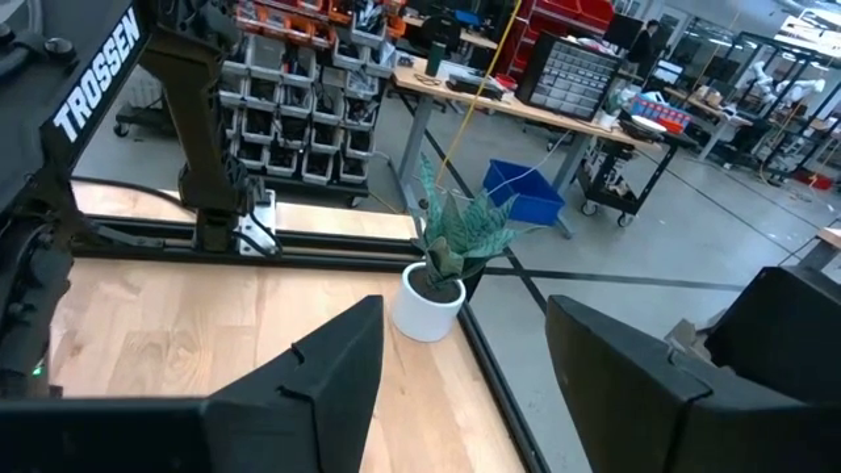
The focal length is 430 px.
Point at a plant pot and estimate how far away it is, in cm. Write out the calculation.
Pixel: (425, 317)
Edge pixels: (399, 291), (455, 317)
Size in pixels = sqrt((455 - 399)^2 + (317 - 291)^2) = 62 px
Real size ≈ 8.7 cm
Depth = focal length * real size / size in pixels = 430 * 8.7 / 62 = 60.3 cm
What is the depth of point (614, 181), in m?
3.447
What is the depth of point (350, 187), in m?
2.462
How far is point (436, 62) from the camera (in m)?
2.357
